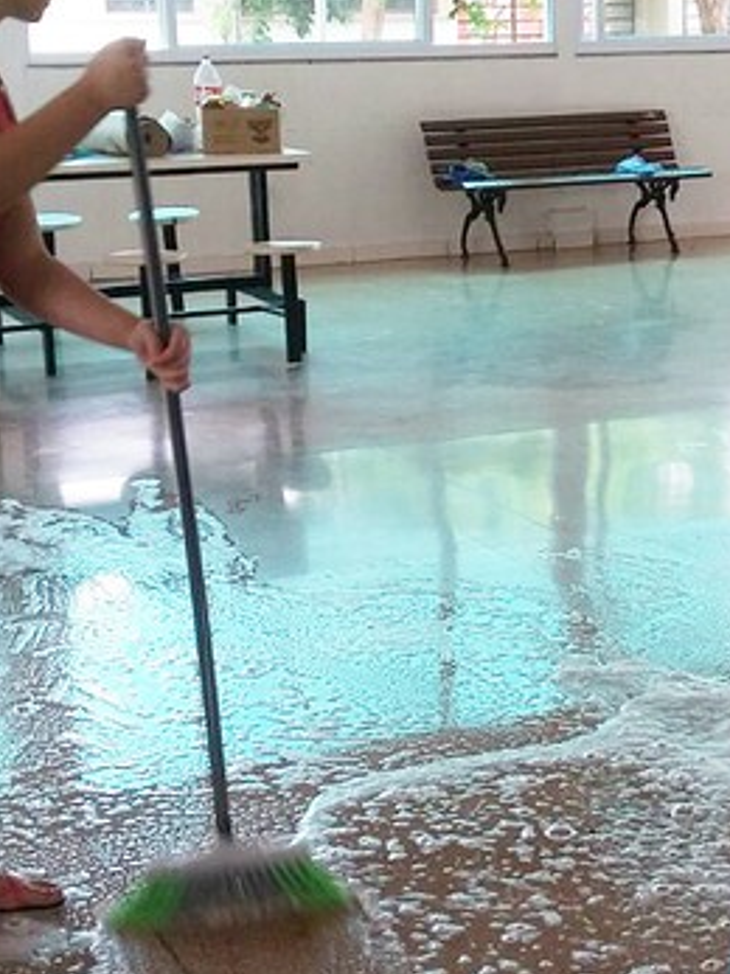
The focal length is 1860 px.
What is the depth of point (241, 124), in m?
6.973
